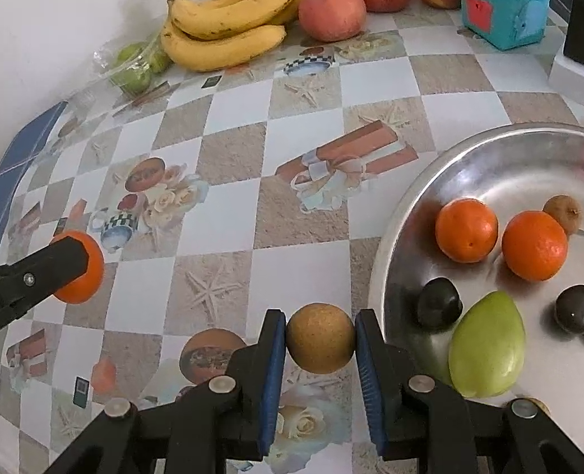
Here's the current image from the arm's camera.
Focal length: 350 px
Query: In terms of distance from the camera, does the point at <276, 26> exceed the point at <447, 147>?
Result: yep
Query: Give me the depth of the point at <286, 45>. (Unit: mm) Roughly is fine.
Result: 358mm
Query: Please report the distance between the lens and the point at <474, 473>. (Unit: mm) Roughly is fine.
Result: 47mm
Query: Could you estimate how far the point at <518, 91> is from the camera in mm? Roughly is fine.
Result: 227mm
